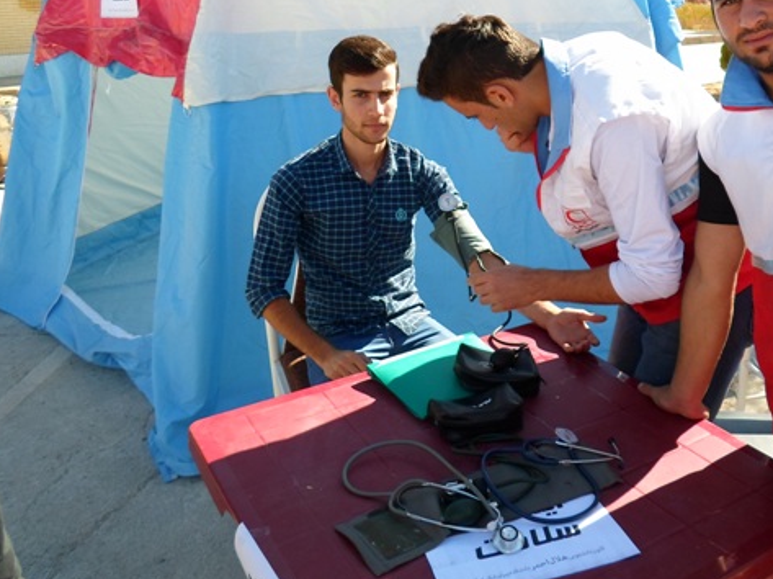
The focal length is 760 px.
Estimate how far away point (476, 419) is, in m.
1.274
